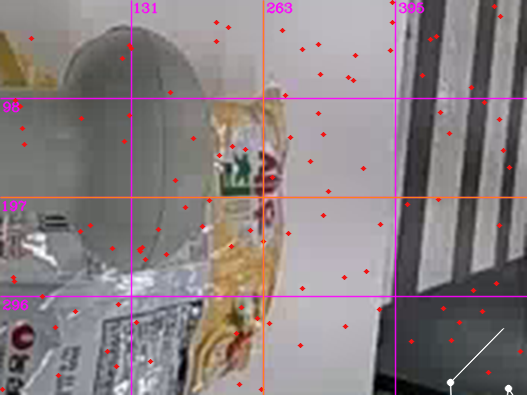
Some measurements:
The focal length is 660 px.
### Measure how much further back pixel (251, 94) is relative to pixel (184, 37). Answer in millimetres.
about 69 millimetres

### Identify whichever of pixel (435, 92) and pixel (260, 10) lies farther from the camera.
pixel (435, 92)

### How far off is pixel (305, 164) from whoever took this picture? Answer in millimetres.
about 538 millimetres

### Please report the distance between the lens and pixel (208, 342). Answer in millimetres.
about 342 millimetres

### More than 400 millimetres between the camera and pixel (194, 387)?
no

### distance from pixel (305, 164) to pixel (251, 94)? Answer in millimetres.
about 100 millimetres

